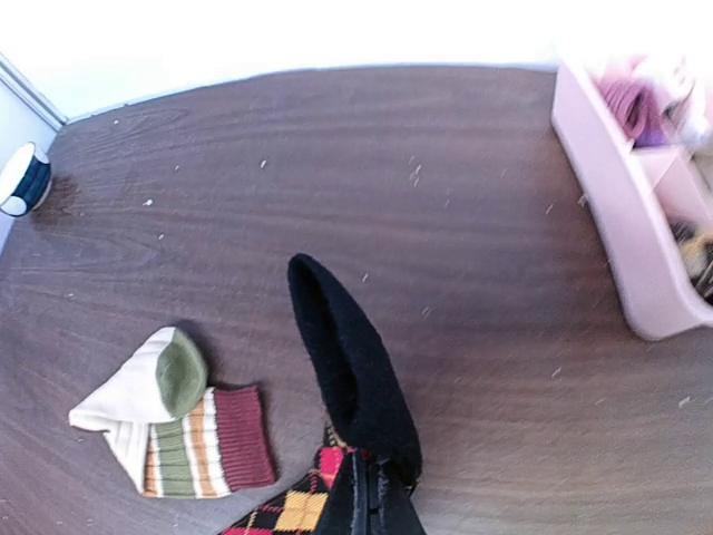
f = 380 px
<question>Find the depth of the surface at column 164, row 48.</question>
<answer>39.5 centimeters</answer>
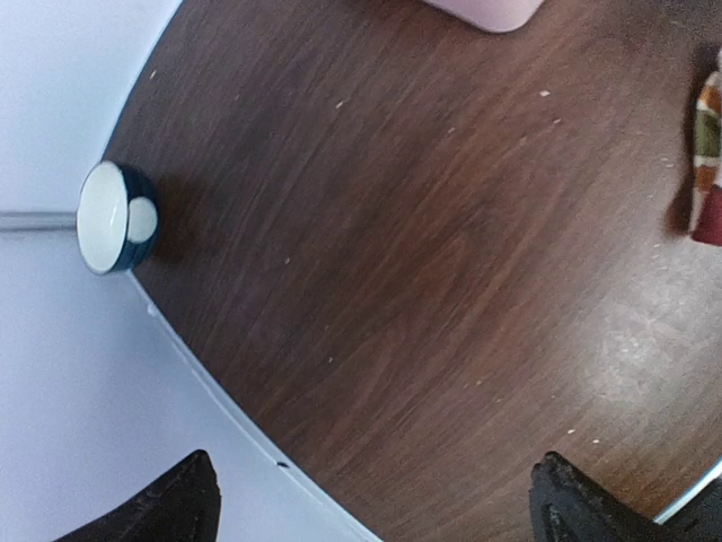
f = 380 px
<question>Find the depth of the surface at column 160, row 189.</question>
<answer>35.6 centimeters</answer>
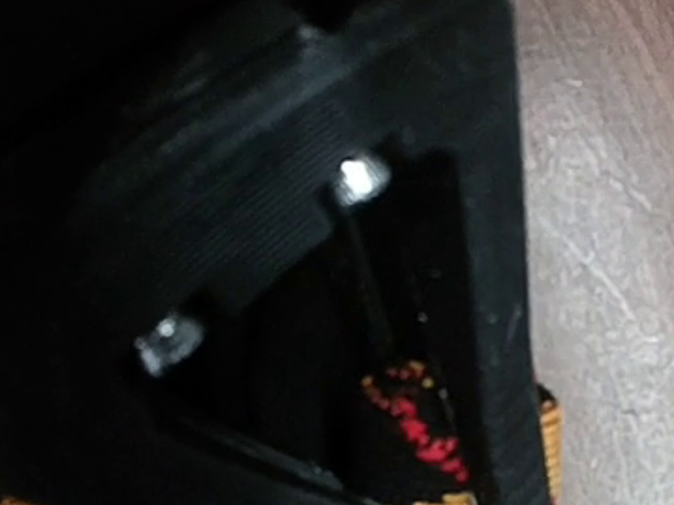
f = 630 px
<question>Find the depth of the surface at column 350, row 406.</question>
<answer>7.9 centimeters</answer>
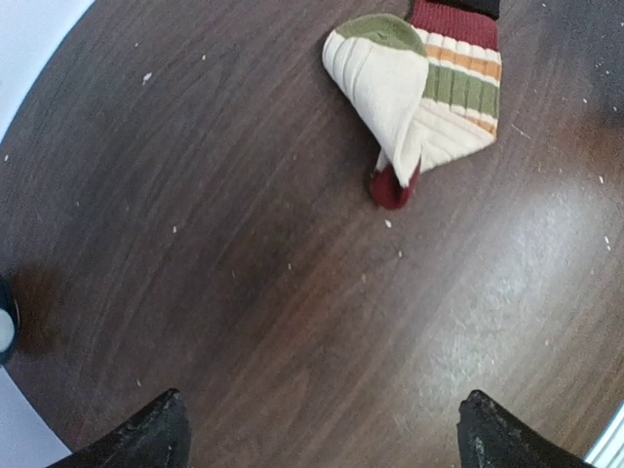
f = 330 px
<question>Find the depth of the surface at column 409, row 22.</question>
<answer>22.0 centimeters</answer>
